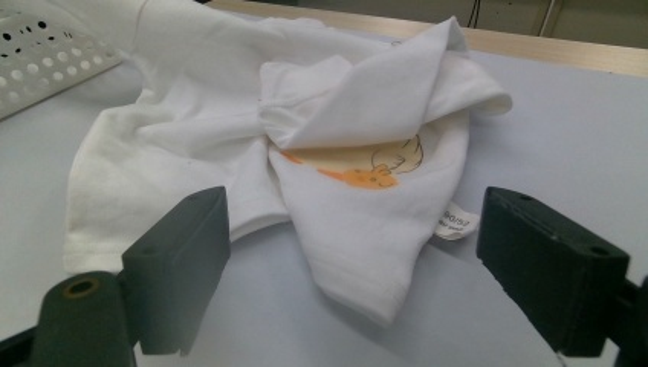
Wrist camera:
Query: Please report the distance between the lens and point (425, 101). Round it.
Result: 0.19 m or so.
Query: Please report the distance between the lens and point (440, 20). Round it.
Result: 1.30 m or so.
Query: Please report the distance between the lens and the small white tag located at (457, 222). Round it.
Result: 0.17 m or so.
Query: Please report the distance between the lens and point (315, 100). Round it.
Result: 0.21 m or so.
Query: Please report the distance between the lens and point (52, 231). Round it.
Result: 0.20 m or so.
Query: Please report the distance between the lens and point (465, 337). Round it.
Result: 0.14 m or so.
